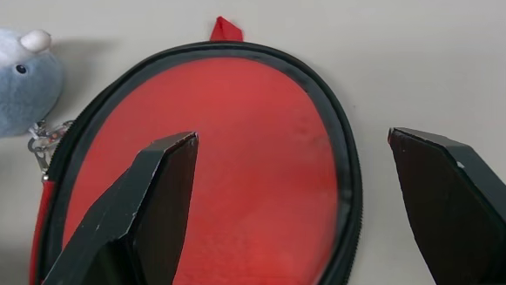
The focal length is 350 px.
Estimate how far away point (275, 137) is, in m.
0.19
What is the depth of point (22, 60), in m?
0.20
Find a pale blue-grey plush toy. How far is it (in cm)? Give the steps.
Pixel: (20, 74)
Endpoints: (21, 34), (21, 133)
Span in pixels = 133 - 34 = 99 px
Physical span ≈ 6.2 cm
Distance = focal length * physical span / span in pixels = 350 * 6.2 / 99 = 21.9 cm
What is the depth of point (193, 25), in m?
0.26
